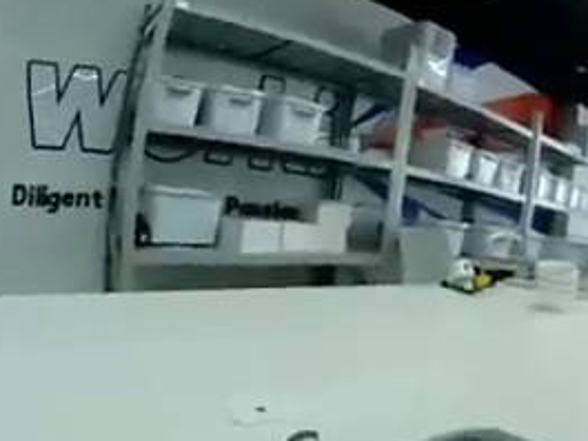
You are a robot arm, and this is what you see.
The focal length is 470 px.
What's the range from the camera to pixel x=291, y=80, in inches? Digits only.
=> 118.2
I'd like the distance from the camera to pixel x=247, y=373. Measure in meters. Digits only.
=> 0.529
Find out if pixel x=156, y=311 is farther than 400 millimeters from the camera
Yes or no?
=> Yes
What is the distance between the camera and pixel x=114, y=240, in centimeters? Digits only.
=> 235.8
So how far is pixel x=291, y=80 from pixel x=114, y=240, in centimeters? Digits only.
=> 148.3
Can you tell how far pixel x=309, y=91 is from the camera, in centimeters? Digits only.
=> 308.5
